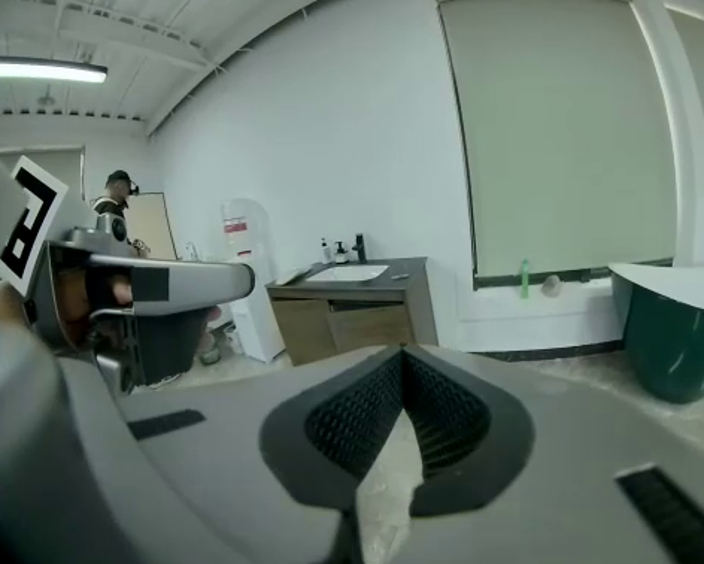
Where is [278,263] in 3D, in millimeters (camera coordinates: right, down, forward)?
(-621, -145, 1913)

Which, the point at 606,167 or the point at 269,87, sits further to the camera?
the point at 269,87

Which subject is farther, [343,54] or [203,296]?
[343,54]

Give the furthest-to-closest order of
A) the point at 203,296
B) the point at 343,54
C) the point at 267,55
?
the point at 267,55
the point at 343,54
the point at 203,296

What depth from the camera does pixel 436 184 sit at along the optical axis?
1.123 m

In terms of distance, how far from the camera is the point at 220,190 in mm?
2072

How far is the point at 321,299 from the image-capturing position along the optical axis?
112.7 cm

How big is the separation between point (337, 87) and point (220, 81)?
163.1 centimetres

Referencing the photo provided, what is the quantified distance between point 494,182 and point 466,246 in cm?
44.9

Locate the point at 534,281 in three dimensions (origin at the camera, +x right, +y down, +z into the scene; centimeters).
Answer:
(116.3, 3.9, 116.9)

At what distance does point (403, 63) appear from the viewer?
0.953 m

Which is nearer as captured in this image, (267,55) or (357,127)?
(357,127)

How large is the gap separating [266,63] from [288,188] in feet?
3.924

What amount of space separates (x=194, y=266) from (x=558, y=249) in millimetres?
1634

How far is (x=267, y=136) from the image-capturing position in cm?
159.2

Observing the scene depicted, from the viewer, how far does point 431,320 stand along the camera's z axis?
131.4cm

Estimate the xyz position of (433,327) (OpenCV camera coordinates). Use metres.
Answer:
(0.491, 0.294, 1.343)

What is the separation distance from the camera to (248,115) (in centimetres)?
164.0

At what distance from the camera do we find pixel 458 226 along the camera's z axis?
3.751 feet

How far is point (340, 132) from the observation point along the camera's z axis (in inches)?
50.74

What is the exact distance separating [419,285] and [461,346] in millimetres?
624

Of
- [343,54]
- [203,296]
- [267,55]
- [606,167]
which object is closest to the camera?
[203,296]

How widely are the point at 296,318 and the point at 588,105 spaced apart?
2.167 metres
